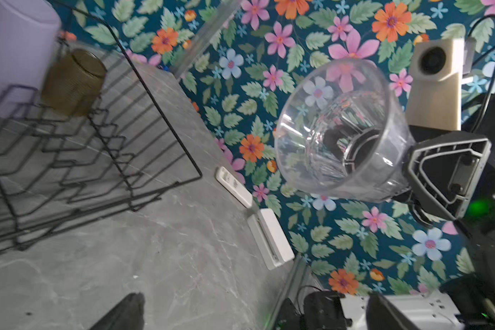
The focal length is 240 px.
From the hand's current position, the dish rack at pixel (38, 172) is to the left.
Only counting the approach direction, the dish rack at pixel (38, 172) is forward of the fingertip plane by 23.0 cm.
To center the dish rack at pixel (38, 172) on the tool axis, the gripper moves 29.2 cm left and 6.0 cm down.
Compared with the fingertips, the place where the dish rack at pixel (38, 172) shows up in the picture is higher.
